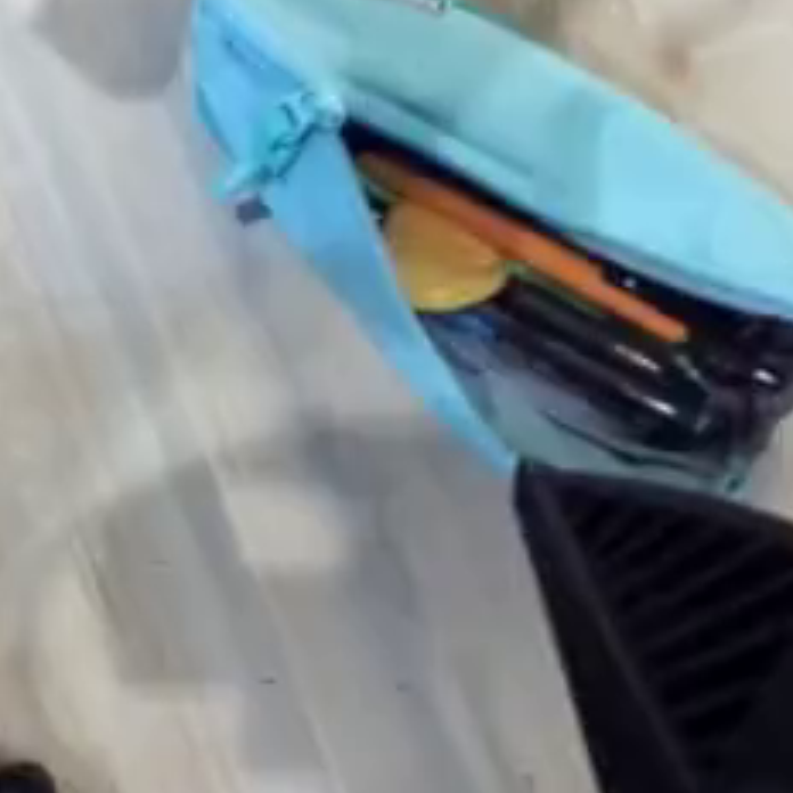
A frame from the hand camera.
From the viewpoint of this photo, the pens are 0.38 m away.
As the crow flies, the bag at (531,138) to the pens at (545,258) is 0.04 m.
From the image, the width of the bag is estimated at 0.10 m.
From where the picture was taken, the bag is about 0.35 m away.
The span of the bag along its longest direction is 0.22 m.
